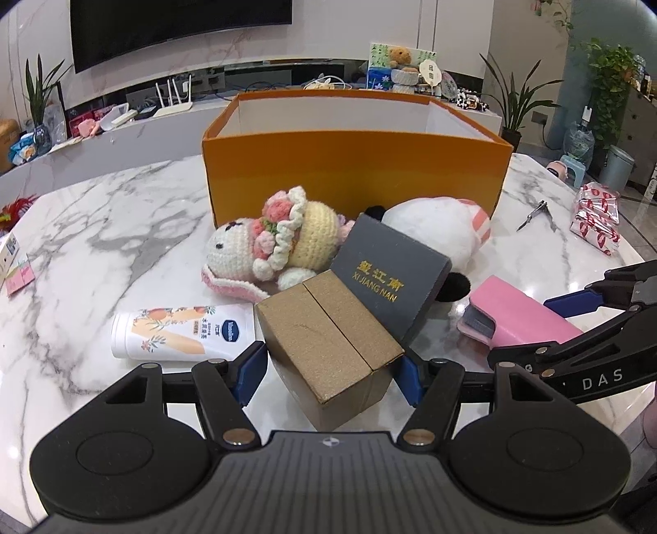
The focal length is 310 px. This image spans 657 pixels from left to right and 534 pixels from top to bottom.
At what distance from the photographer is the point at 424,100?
1.321 ft

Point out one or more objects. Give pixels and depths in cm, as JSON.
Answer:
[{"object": "nail clipper", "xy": [531, 215], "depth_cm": 37.2}, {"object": "crochet doll", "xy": [267, 242], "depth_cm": 21.1}, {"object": "brown box", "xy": [328, 341], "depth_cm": 12.6}, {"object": "orange box", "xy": [352, 176], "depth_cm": 25.8}, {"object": "lotion tube", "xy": [180, 330], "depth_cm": 20.1}, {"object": "white plush", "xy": [435, 226], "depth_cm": 22.9}]

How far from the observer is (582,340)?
0.371 feet

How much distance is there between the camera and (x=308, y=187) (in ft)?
0.85

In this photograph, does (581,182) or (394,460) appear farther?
(581,182)

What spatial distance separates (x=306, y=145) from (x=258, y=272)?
0.11 metres

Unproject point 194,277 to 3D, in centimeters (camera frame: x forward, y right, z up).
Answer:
(27.0, -12.9, -0.3)

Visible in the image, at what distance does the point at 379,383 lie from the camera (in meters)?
0.13

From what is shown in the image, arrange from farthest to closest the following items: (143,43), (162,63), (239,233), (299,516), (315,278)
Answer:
(162,63) > (143,43) > (239,233) > (315,278) > (299,516)

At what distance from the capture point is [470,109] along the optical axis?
4.693ft

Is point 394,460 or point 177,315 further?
point 177,315

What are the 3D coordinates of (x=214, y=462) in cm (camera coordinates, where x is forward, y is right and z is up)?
(5.2, -2.4, -3.9)

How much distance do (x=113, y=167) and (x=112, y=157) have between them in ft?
0.20

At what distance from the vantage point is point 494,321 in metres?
0.18

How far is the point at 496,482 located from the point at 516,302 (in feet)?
0.63

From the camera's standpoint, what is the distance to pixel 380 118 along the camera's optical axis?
418mm

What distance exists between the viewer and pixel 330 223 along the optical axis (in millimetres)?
221

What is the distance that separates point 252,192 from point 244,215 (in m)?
0.03
